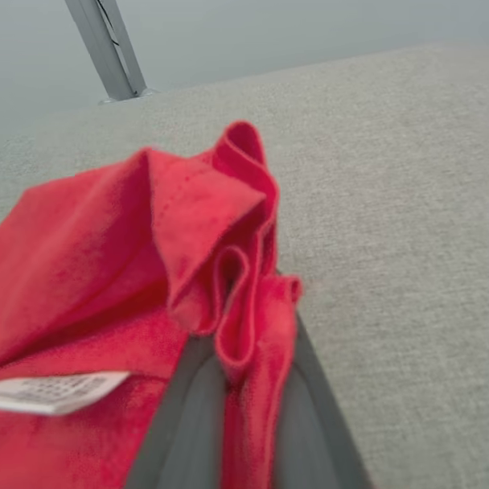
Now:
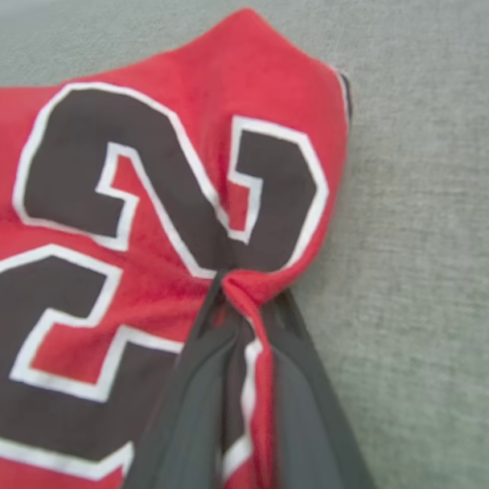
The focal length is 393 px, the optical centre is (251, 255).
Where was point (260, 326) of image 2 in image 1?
moved
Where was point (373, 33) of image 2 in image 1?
out of view
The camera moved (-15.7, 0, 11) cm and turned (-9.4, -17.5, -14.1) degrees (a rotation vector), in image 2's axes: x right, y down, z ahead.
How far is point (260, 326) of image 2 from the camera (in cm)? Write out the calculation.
In image 1: it moved, so can't triangulate
Estimated depth ≈ 8.1 cm
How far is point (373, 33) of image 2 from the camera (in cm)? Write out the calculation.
In image 1: out of view, so can't triangulate
Estimated depth ≈ 15.6 cm
